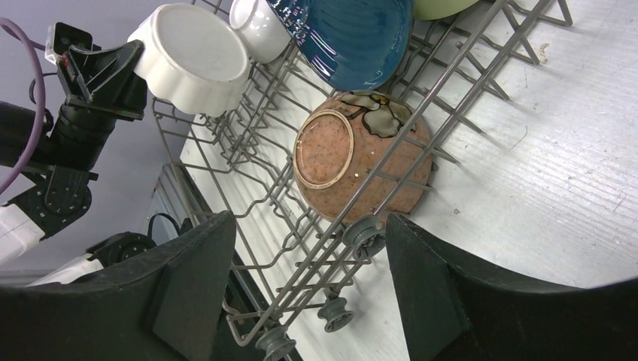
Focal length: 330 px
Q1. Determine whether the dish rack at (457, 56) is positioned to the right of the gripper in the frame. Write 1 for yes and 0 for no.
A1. 1

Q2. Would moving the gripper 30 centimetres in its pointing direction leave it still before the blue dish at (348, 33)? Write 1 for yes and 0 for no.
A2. 0

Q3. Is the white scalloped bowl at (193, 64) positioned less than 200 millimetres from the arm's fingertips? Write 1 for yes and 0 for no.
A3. 0

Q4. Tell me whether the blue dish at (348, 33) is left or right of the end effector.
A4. right

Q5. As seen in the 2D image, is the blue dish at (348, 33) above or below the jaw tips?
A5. above

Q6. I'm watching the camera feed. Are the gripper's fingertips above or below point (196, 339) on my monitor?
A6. above

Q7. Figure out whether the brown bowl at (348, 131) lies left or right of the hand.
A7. right

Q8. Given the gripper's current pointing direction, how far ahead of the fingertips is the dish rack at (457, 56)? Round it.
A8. 9 centimetres

